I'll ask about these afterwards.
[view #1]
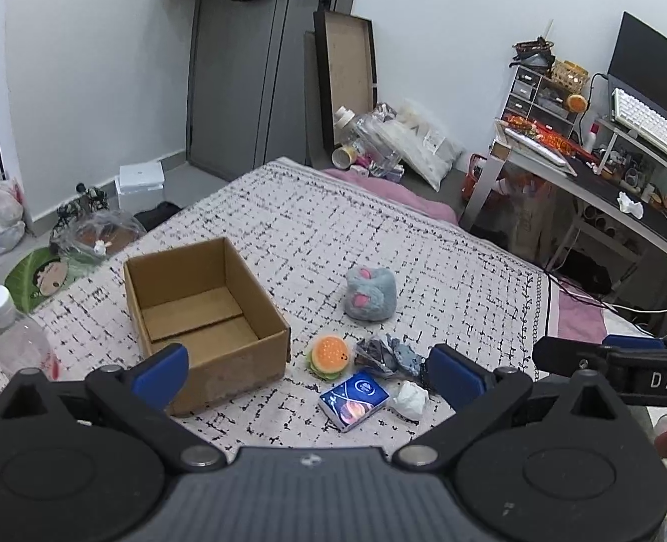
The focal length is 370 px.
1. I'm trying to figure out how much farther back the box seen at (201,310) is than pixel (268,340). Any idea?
about 13.1 cm
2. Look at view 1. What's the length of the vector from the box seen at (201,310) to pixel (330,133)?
about 69.9 cm
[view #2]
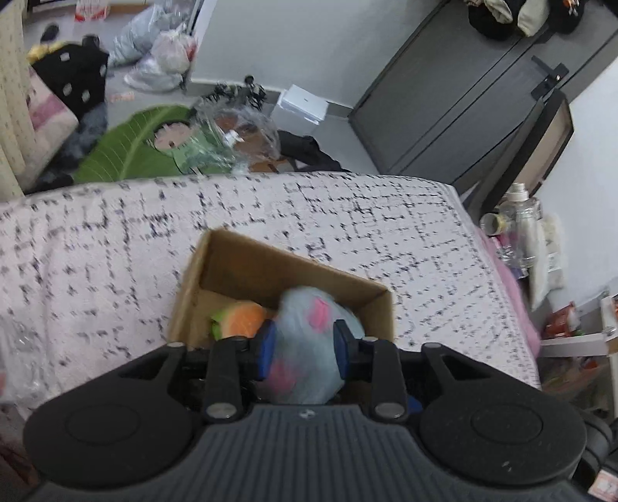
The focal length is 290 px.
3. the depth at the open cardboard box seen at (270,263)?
about 21.2 cm
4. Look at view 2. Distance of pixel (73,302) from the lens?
about 18.8 cm
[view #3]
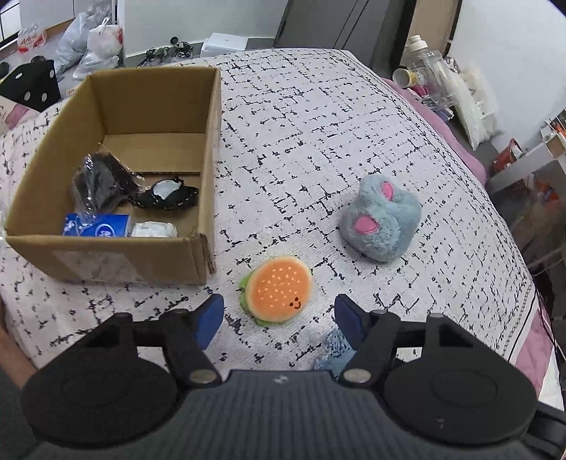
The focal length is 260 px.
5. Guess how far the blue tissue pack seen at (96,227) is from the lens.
about 18.9 cm
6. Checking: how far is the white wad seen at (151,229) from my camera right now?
about 19.7 cm
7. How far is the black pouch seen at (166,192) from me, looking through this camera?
about 22.2 cm
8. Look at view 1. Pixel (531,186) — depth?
about 101.0 cm
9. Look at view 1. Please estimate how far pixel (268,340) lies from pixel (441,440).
about 33.8 cm
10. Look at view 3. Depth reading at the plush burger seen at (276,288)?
about 20.1 cm
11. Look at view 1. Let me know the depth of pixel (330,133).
about 101.7 cm
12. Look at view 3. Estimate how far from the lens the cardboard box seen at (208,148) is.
about 16.9 cm
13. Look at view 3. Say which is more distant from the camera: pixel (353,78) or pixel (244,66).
pixel (353,78)
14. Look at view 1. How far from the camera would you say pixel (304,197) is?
about 80.1 cm
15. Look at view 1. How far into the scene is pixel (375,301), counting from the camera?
about 51.6 cm
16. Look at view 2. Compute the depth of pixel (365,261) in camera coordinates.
about 36.1 cm
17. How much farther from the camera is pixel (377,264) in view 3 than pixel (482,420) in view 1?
19.1 cm
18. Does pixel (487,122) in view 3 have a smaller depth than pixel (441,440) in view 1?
nope
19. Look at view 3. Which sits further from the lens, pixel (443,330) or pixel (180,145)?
pixel (180,145)
